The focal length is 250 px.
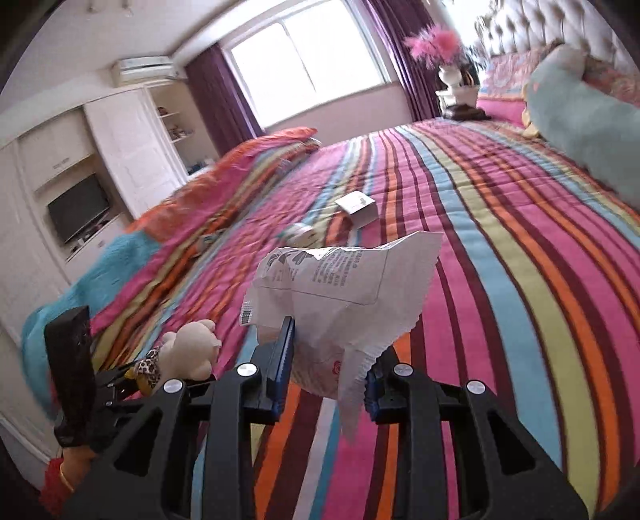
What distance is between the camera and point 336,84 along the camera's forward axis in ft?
7.12

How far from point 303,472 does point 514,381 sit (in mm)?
171

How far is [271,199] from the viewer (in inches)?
30.44

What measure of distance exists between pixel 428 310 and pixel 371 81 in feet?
9.02

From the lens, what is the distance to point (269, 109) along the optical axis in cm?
247.5

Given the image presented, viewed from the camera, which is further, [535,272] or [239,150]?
[239,150]

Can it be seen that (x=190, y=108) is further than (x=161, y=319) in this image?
Yes

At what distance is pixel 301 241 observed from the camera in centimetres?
39.2

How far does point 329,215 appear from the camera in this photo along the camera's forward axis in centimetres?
47.9

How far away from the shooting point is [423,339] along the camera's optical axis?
196mm

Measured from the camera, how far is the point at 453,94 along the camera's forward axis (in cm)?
114.2

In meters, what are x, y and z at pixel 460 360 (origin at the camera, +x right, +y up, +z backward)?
(0.108, -0.077, -0.164)

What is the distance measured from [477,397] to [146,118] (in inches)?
112.62

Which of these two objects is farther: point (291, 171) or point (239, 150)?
point (291, 171)

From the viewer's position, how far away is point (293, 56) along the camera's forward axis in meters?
2.03

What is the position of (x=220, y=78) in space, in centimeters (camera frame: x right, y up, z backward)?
(-124.2, 220.6, -212.5)

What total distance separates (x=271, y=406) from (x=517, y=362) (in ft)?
0.59

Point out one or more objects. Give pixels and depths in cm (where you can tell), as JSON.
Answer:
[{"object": "rolled quilt", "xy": [240, 168], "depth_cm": 81.2}, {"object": "TV", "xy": [78, 212]}, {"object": "crumpled white plastic wrapper", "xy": [340, 284]}]
